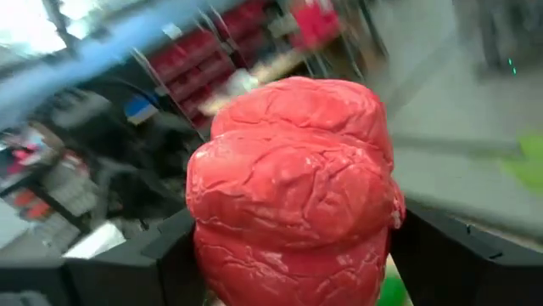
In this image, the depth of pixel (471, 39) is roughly 284 centimeters.
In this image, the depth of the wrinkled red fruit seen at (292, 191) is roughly 7 centimeters.
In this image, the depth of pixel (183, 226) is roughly 7 centimeters.
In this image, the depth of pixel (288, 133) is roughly 8 centimeters.
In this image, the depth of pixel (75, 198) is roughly 213 centimeters.
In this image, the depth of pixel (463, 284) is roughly 6 centimeters.
